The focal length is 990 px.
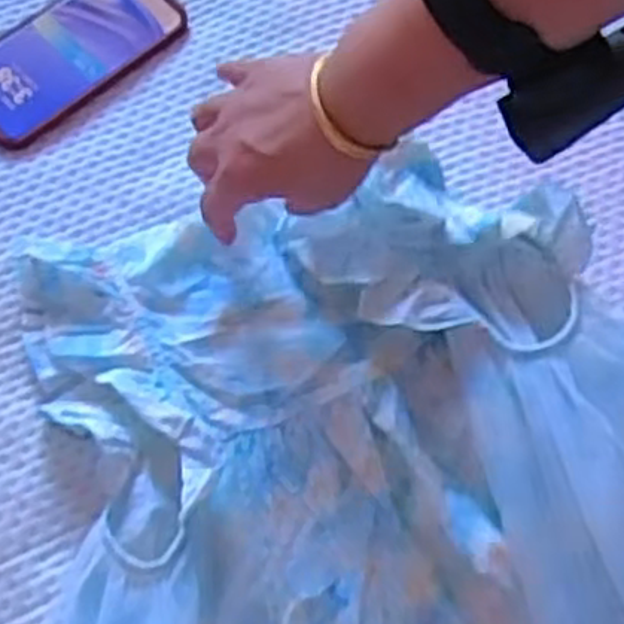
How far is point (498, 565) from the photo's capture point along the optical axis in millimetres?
561

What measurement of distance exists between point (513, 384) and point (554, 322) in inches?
2.39

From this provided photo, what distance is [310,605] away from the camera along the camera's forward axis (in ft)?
1.793

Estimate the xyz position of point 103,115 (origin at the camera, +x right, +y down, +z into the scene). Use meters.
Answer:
(-0.145, -0.137, 0.672)

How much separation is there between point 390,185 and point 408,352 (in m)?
0.099

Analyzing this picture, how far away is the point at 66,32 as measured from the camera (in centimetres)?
68.8

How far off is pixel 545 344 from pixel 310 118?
19.2 cm

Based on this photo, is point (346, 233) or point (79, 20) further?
point (79, 20)

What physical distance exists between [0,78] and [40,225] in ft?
0.390

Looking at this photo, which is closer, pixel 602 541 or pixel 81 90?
pixel 602 541

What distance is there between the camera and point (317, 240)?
2.004 ft

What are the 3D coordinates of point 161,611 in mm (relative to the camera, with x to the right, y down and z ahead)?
(-77, 149, 512)

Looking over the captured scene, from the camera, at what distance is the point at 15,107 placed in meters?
0.658

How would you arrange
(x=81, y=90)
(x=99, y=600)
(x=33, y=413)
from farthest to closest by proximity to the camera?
(x=81, y=90) > (x=33, y=413) > (x=99, y=600)

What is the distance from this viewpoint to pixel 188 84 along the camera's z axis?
69.1cm

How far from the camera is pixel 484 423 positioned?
0.576 m

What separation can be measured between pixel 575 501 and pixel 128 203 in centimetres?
31.9

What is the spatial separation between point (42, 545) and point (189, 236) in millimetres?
200

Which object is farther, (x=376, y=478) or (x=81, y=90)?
(x=81, y=90)

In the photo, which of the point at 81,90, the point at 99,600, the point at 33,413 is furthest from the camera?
the point at 81,90

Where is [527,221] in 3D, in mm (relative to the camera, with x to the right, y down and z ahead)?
(124, -54, 598)

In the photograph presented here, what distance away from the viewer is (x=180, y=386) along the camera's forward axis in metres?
0.579

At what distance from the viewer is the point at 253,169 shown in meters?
0.509
